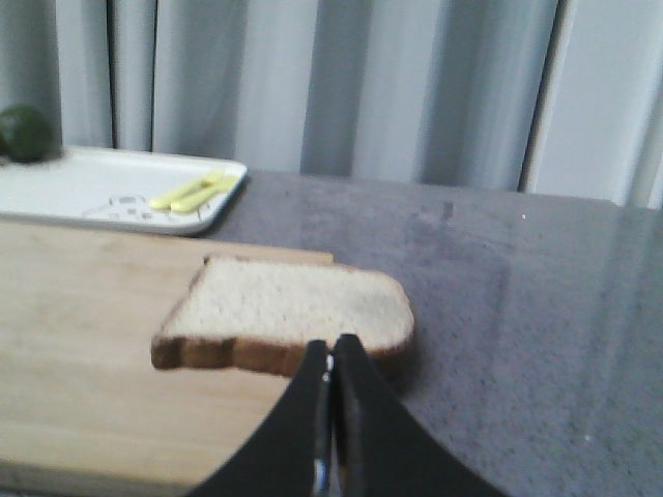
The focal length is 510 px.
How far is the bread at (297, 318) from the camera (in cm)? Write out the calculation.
Real size ≈ 13.4 cm
Opposite edges: (172, 311), (413, 325)
Apparent size = √((413 − 172)² + (325 − 311)²) = 241 px
Depth = focal length × real size / apparent size = 510 × 13.4 / 241 = 28.4 cm
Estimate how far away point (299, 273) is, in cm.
33.8
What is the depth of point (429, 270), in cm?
44.7
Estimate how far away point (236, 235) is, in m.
0.49
